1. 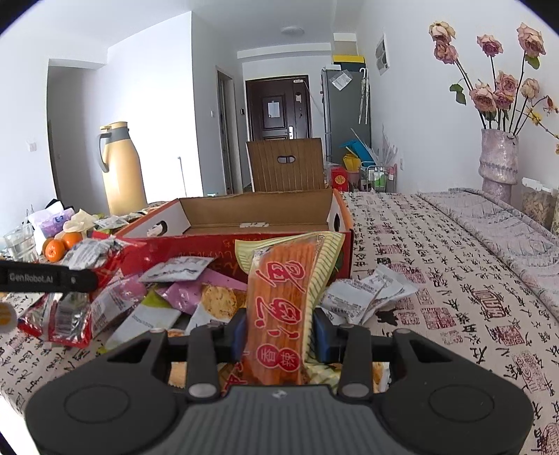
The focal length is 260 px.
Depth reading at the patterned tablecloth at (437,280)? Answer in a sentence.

It's about 29 cm away.

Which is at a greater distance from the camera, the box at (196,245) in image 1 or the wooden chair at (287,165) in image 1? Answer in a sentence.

That's the wooden chair.

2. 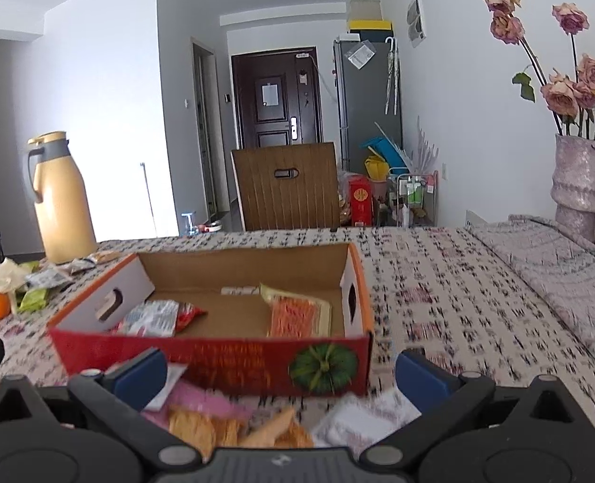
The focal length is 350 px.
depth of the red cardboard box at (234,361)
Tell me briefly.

Estimated at 28 cm.

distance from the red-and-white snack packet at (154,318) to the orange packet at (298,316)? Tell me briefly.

Approximately 17 cm.

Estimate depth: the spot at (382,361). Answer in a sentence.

Its depth is about 33 cm.

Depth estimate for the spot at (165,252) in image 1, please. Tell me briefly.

Looks like 31 cm.

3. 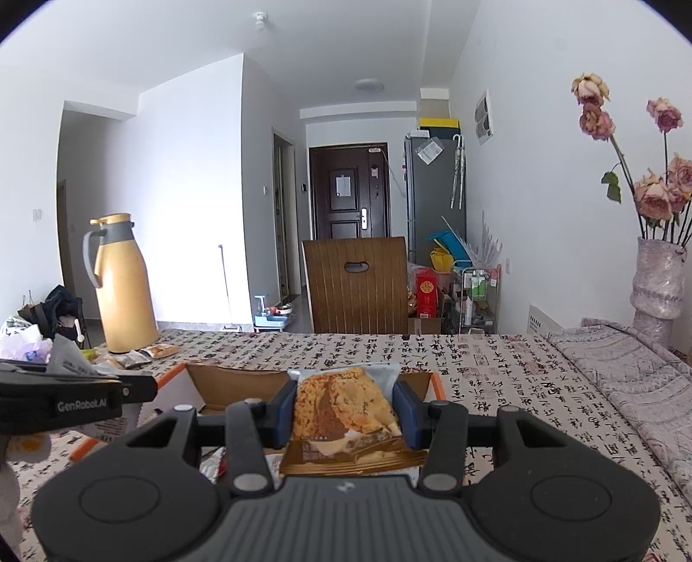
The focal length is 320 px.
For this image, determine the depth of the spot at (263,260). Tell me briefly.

Maybe 311 cm.

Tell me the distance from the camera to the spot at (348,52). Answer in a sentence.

The spot at (348,52) sits about 236 cm away.

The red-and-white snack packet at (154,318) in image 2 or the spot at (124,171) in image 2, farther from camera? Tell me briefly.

the spot at (124,171) in image 2

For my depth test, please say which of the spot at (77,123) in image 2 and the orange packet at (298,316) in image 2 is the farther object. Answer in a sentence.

That's the spot at (77,123) in image 2.

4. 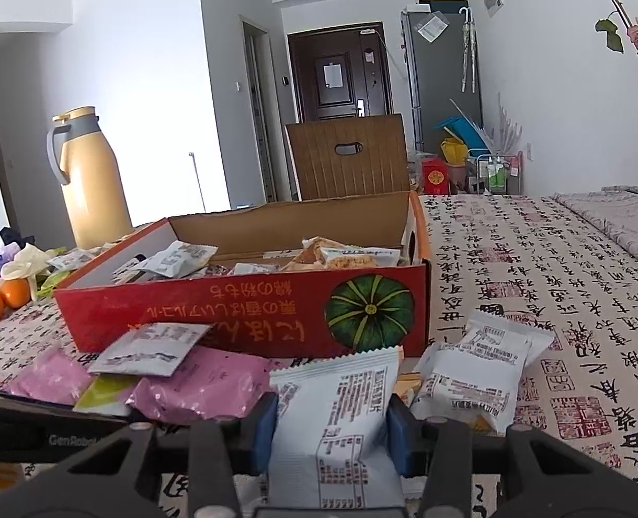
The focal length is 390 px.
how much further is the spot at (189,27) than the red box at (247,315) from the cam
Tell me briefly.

221 cm behind.

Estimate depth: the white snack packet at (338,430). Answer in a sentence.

The depth is 11 cm.

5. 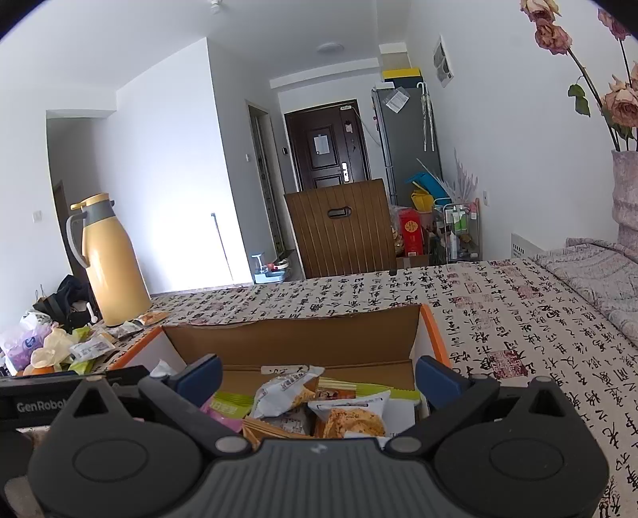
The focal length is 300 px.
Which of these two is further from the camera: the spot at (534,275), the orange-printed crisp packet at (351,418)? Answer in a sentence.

That's the spot at (534,275).

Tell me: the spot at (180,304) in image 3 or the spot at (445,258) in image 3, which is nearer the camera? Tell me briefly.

the spot at (445,258) in image 3

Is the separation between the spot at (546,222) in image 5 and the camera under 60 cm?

No

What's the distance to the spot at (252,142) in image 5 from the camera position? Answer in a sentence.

I'd estimate 311 cm.

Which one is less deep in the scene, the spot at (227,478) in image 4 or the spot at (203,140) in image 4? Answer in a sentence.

The closer one is the spot at (227,478) in image 4.

